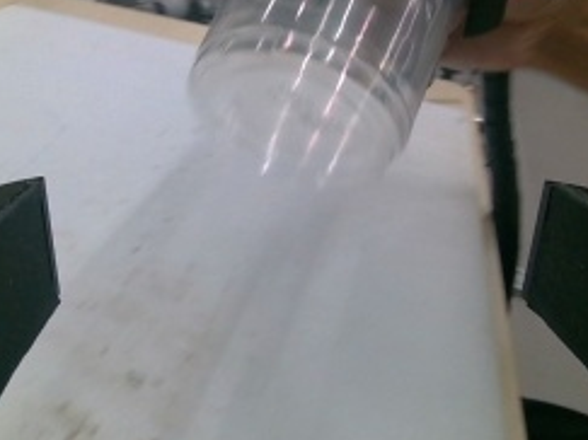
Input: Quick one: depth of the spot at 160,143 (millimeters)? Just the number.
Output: 381
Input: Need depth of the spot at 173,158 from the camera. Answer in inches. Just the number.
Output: 14.5
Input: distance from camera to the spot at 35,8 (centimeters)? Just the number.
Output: 54.6
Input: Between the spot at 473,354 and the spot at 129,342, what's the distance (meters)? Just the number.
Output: 0.173
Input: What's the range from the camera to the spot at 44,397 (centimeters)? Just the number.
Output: 21.4
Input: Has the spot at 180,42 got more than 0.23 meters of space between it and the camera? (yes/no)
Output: yes
